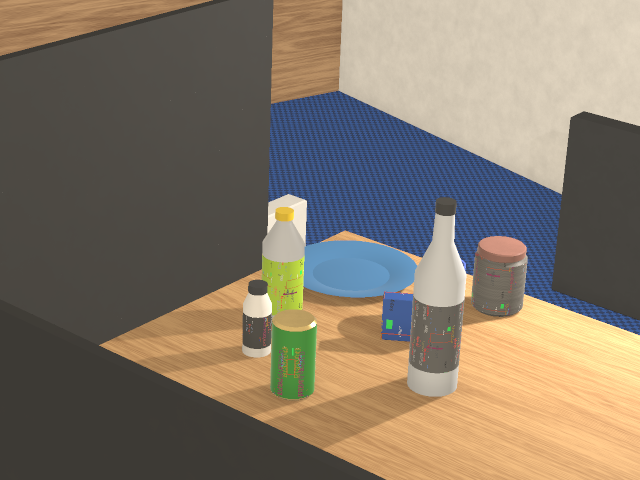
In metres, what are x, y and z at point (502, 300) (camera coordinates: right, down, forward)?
(0.301, 0.100, 2.470)

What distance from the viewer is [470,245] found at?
5025 millimetres

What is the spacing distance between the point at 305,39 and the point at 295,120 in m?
0.393

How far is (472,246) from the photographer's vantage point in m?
5.018

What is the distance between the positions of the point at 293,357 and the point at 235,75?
0.736 metres

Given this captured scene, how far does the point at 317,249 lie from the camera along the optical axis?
8.787 ft

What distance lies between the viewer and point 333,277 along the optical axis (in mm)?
2595

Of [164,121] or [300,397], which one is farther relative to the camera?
[164,121]

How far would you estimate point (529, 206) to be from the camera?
5.359 meters

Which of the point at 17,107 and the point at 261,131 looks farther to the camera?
the point at 261,131

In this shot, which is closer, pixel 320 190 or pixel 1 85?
pixel 1 85

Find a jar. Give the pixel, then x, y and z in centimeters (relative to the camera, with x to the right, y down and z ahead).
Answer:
[499,276], at (29.4, 6.0, 245.2)

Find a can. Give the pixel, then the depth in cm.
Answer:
(293, 354), 217.4 cm

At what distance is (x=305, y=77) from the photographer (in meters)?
6.349

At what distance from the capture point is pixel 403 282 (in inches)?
101.00

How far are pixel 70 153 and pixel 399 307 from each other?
59.8cm

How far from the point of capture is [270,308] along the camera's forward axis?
2.308m

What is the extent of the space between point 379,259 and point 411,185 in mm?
2858

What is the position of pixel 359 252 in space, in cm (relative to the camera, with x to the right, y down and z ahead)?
(7.1, 2.2, 268.3)
